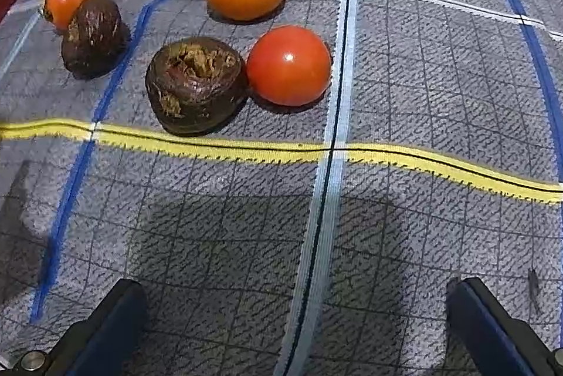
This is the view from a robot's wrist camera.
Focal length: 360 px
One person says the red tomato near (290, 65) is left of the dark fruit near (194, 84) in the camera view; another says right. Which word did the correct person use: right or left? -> right
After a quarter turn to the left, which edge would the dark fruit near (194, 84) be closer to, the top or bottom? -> bottom
